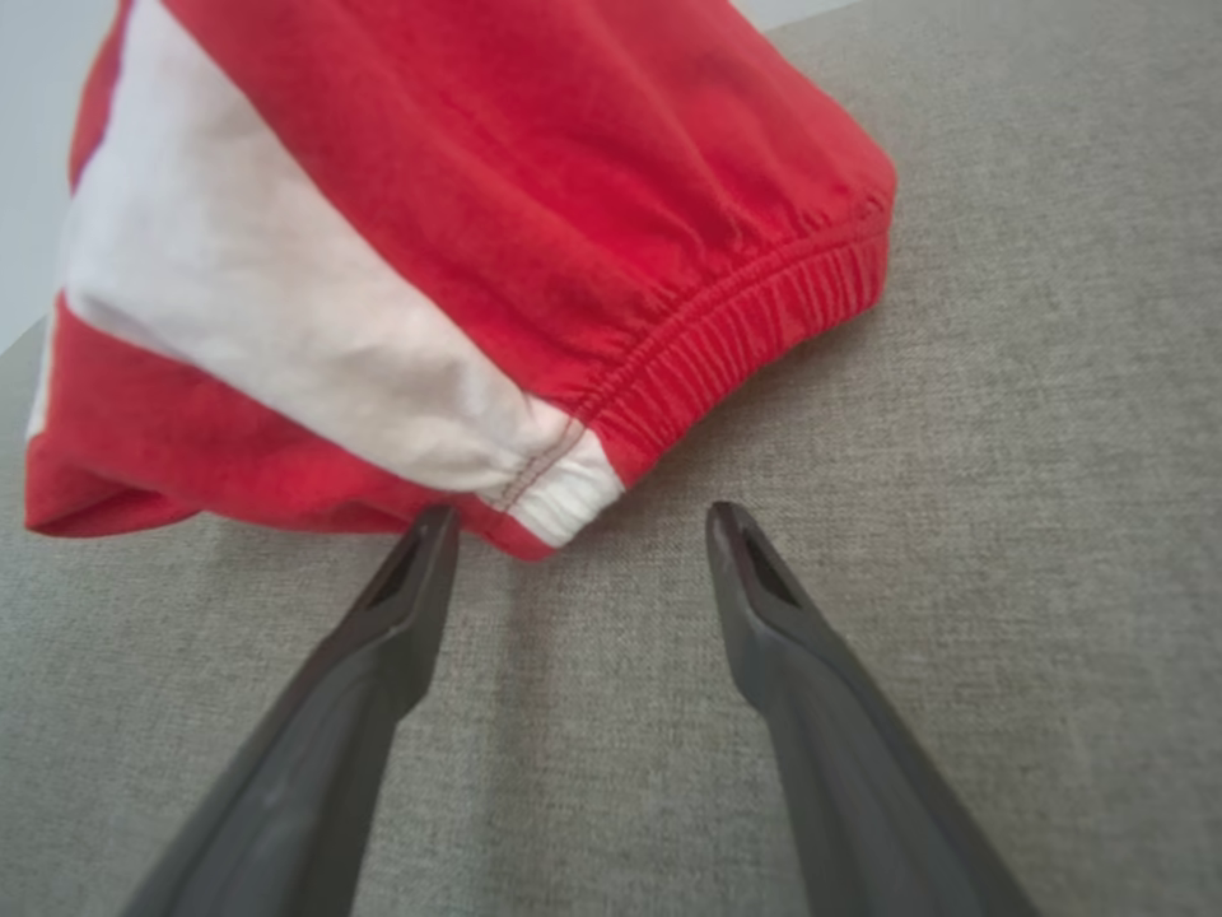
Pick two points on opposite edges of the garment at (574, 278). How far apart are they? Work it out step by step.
Real size ≈ 13.5 cm
Edges: (61, 278), (882, 278)
Apparent size = 882 − 61 = 821 px
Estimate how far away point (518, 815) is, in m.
0.103
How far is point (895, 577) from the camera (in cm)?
10.2
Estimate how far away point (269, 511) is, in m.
0.102
